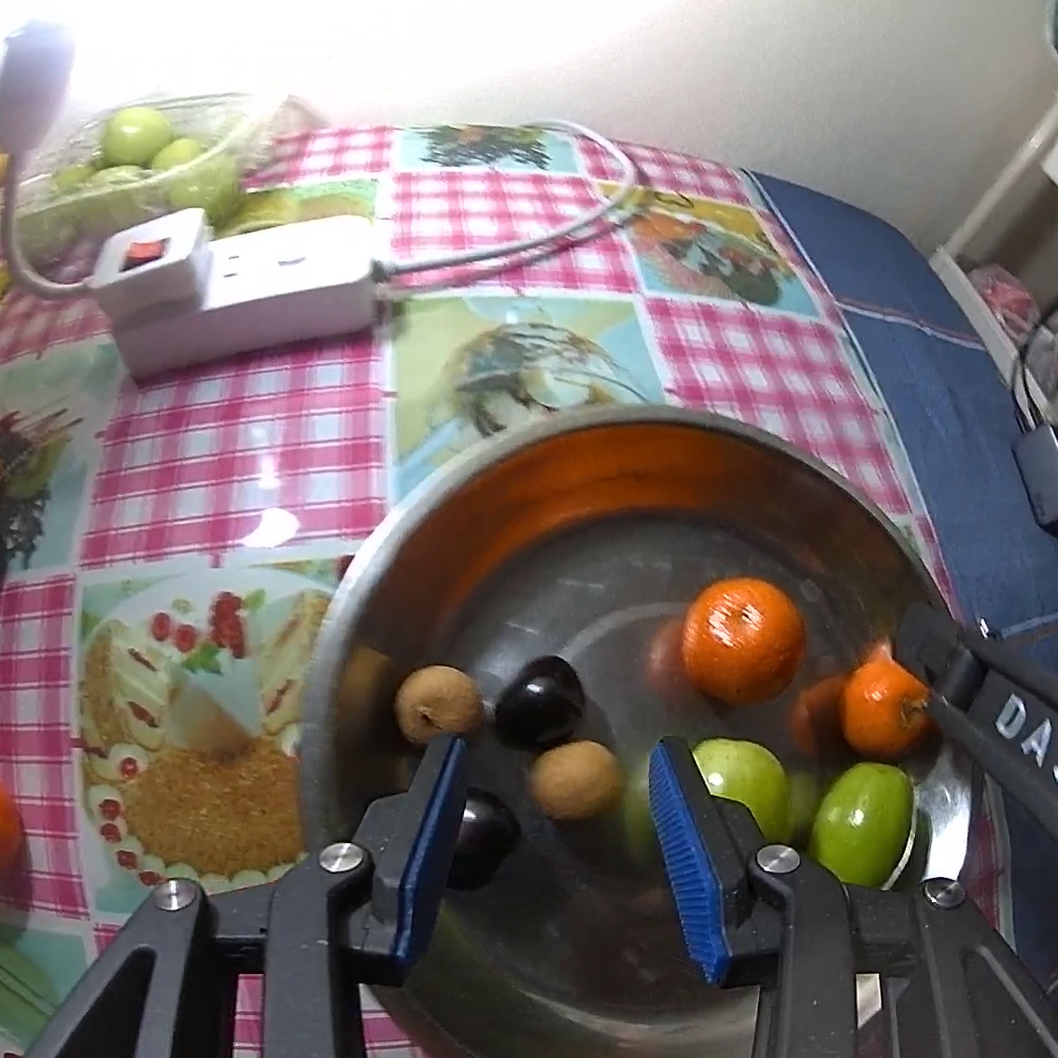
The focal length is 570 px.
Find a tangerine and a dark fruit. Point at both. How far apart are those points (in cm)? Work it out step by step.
Tangerine: pixel (741, 630), depth ≈ 16.4 cm
Dark fruit: pixel (540, 710), depth ≈ 15.5 cm
Difference across the image ≈ 6.3 cm
Depth difference = 16.4 - 15.5 = 0.9 cm
Distance = √(difference across the image² + depth difference²) = √(6.3² + 0.9²) = 6.4 cm
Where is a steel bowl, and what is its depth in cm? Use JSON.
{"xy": [571, 537], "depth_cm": 19.3}
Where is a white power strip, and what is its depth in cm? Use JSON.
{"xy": [181, 297], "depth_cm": 16.4}
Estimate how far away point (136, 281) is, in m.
0.146
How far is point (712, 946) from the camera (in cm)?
6.5
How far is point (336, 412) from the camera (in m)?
0.197
